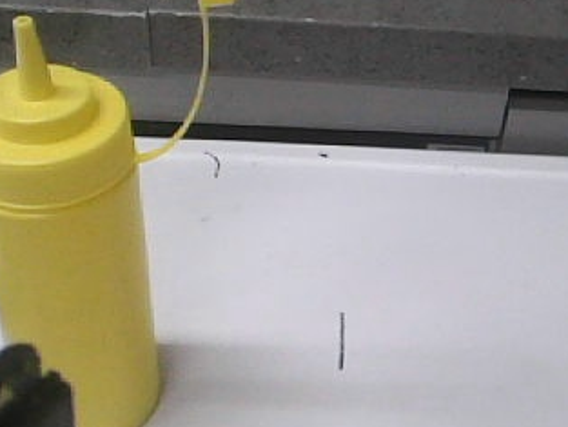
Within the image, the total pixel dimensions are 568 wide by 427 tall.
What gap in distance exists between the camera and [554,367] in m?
0.451

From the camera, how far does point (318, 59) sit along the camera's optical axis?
21.30 inches

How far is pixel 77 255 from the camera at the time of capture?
33.1cm

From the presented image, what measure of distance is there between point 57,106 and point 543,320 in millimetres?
287

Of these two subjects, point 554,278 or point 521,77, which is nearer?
point 554,278

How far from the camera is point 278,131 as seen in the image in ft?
1.942

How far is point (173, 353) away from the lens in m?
0.455

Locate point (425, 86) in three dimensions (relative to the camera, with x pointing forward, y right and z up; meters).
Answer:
(0.556, 0.089, 0.080)

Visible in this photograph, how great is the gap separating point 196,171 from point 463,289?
0.185 metres

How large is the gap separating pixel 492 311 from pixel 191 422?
0.557 ft

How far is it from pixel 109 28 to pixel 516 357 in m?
0.298

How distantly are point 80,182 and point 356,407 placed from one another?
18.9cm

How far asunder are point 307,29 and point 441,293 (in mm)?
174

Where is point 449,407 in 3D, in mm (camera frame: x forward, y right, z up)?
(432, 79, -93)

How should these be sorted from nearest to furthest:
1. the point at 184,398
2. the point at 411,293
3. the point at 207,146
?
the point at 184,398, the point at 411,293, the point at 207,146

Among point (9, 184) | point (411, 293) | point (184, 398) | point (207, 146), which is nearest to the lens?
point (9, 184)

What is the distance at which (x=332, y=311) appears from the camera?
47.8 centimetres

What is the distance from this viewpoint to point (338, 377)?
446 millimetres

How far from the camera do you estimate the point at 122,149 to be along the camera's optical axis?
32.2 centimetres

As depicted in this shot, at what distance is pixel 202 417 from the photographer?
42.7 cm

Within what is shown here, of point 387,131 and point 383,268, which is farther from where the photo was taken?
point 387,131

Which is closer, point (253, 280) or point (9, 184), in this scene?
point (9, 184)

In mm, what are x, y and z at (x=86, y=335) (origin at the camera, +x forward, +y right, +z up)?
(360, -77, -47)
